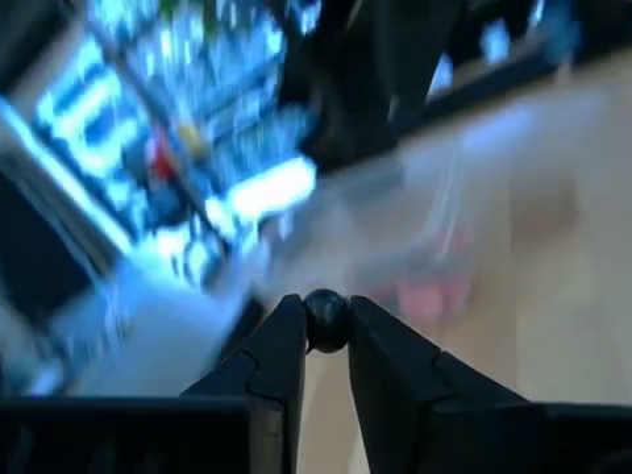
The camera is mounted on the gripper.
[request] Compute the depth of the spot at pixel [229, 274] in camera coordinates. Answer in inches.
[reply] Roughly 107.8 in.
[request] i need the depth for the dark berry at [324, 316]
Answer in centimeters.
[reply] Somewhere near 10.2 cm.
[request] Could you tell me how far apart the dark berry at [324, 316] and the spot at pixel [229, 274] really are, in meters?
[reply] The distance is about 2.705 m.
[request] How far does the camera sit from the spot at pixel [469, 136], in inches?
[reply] About 20.4 in from the camera.
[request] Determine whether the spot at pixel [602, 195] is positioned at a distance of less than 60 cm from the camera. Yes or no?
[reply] yes
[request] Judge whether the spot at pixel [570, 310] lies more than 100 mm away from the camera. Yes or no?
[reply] yes
